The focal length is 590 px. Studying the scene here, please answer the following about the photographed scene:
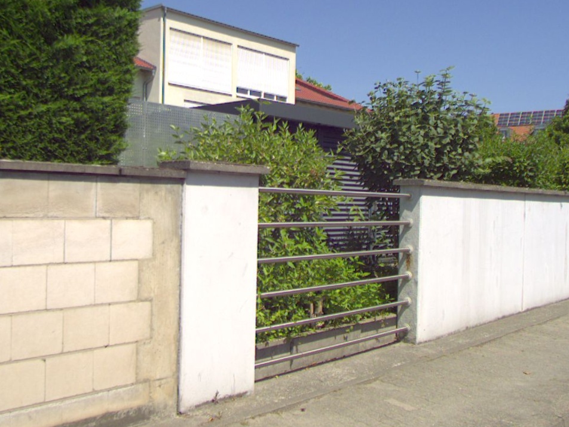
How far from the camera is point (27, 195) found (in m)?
3.05

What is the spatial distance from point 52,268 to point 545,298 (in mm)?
7394

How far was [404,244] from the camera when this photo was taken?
6305 mm

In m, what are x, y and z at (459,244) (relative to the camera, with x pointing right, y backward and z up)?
(1.88, -6.79, -0.33)

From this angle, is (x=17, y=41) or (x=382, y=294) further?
(x=382, y=294)

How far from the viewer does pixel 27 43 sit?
12.4 ft

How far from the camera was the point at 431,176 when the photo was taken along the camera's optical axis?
6176 mm

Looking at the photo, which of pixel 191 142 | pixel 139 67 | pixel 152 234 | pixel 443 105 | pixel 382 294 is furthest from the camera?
pixel 443 105

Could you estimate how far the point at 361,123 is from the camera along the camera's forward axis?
7138 mm

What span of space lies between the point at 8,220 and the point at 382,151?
4.91 m

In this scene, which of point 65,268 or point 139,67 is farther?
point 139,67

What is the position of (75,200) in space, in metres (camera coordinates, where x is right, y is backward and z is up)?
(-1.19, -3.26, 0.07)

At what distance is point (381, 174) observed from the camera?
720 cm

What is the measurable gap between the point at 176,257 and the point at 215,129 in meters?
2.48

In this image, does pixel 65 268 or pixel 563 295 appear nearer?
pixel 65 268

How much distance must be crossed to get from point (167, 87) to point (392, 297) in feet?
63.8

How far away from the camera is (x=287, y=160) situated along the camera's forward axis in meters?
5.87

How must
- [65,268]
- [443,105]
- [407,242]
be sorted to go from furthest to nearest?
[443,105], [407,242], [65,268]

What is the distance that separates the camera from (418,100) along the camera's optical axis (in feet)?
24.5

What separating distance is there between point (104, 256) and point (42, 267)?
0.38m

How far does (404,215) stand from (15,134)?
394cm

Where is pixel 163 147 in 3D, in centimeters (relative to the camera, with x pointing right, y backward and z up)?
(-136, -650, 71)

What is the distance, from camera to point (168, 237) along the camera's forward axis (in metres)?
3.75
